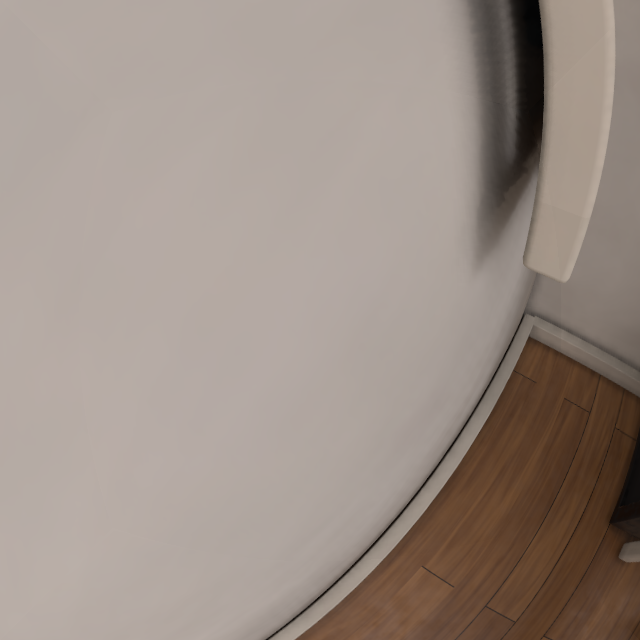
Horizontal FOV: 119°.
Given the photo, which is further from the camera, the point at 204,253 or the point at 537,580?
the point at 537,580

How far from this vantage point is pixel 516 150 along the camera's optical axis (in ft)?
0.56

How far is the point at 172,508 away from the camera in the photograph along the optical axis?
0.228 feet

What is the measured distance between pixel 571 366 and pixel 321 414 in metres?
1.29

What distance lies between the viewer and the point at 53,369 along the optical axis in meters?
0.04

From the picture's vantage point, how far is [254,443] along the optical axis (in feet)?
0.28

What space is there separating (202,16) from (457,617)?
44.41 inches

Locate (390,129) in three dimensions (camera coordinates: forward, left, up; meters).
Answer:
(0.070, -0.019, 0.051)

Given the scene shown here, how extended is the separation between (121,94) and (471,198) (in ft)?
0.49

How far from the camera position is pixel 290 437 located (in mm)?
99

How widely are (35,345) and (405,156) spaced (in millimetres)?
98

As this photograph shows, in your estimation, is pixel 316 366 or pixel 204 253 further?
pixel 316 366

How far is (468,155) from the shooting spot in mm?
111

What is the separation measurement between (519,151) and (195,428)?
0.874 feet

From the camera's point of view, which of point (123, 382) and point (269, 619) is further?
point (269, 619)

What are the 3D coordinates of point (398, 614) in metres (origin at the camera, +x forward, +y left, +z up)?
(0.589, -0.232, -0.870)

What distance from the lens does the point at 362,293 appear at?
0.09 m

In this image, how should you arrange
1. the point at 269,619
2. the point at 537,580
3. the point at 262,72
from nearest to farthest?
the point at 262,72
the point at 269,619
the point at 537,580

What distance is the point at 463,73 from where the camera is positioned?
83 mm

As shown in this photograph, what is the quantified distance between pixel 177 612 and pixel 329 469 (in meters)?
0.13

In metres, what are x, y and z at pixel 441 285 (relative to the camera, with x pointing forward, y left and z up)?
(0.143, -0.060, 0.017)

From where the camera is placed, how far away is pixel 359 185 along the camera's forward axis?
0.233ft

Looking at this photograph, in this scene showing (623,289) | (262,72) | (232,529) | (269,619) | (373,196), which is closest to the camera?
(262,72)
